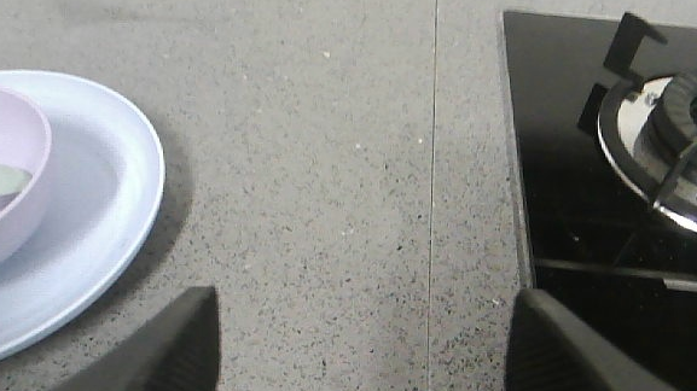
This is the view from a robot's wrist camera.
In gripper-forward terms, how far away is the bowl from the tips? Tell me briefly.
253 millimetres along the approach axis.
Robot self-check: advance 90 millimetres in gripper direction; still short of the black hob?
yes
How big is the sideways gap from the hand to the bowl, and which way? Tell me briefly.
Just about 212 millimetres to the left.
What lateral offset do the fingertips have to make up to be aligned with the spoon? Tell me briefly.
That's 212 millimetres to the left.
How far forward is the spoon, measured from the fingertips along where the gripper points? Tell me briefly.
230 millimetres along the approach axis.
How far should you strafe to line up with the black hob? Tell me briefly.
Roughly 176 millimetres to the right for the black hob.
